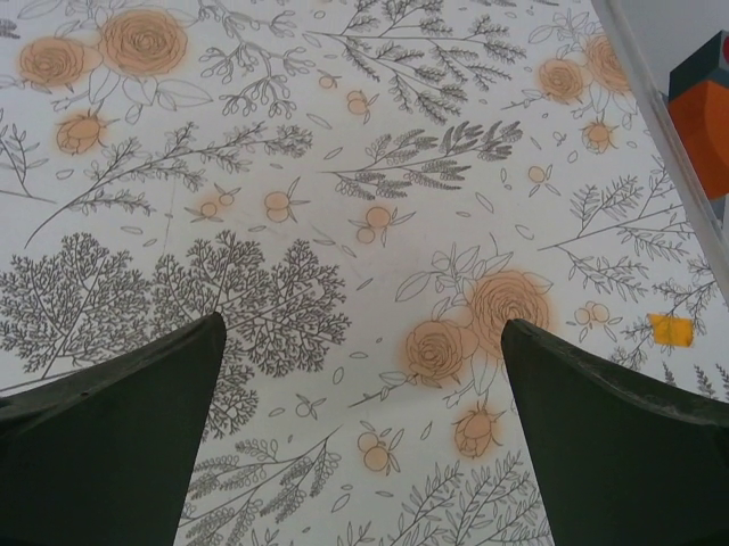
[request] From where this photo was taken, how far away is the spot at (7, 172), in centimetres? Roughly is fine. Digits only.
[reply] 19
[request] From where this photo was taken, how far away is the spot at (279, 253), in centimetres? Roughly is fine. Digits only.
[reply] 20
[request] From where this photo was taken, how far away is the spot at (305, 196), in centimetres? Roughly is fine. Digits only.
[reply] 21
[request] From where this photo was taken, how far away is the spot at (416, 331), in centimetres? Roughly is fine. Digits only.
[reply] 20
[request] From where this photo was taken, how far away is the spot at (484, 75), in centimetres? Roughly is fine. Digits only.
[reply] 24
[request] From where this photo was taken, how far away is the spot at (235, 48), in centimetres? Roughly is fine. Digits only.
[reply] 22
